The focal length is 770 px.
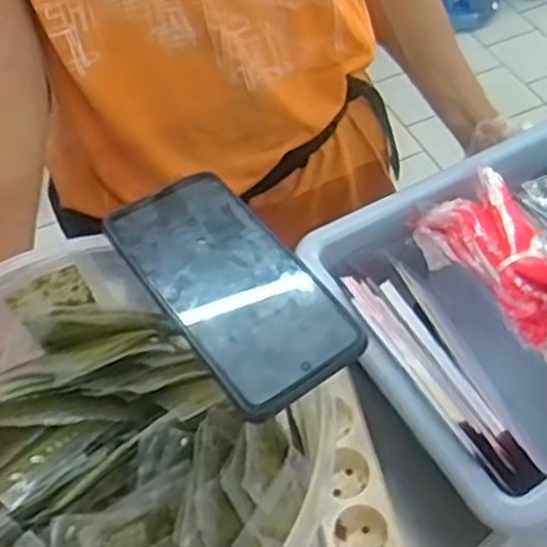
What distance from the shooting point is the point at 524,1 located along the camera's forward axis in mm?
2326

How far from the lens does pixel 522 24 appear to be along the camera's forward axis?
2.310 metres

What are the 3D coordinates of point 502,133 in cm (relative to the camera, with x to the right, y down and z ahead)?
(25.0, -15.2, 81.0)

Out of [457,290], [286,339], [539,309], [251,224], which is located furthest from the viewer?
[457,290]

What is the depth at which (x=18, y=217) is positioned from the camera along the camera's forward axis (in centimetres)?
68.3

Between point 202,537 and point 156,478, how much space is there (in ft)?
0.170

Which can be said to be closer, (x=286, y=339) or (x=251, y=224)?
(x=286, y=339)

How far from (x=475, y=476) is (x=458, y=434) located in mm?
29

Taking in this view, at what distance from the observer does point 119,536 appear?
0.458 meters

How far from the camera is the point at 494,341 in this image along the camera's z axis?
2.084 feet

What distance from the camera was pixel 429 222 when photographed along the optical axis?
2.100ft

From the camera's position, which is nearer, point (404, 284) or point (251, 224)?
point (251, 224)

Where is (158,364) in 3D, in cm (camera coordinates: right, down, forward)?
(-6.7, 5.3, 48.8)

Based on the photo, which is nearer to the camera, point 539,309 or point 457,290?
point 539,309

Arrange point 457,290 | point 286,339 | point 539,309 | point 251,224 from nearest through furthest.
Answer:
1. point 286,339
2. point 251,224
3. point 539,309
4. point 457,290

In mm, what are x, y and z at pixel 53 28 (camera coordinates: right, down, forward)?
(-188, -213, 675)

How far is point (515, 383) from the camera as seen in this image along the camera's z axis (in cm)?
62.3

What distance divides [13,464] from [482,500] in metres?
0.288

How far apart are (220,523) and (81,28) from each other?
0.437 m

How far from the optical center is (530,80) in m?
2.188

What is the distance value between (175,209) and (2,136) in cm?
26.0

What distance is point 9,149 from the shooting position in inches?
26.53

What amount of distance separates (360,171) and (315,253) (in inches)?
7.98
